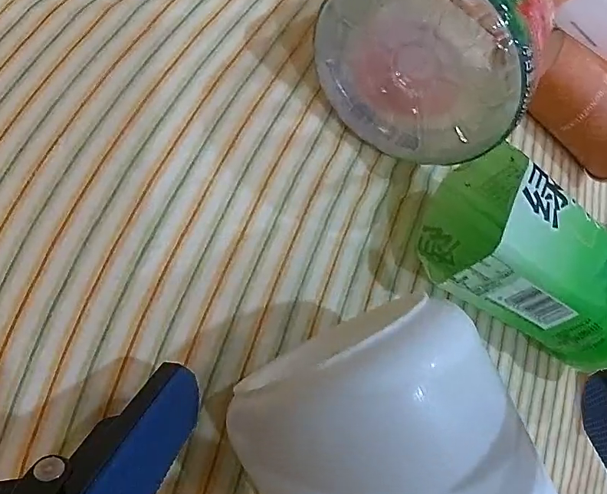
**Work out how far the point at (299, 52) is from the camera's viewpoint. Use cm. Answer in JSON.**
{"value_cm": 19.3}

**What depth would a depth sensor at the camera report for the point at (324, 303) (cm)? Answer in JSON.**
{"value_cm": 16.7}

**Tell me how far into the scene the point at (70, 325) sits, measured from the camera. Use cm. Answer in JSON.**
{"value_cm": 12.7}

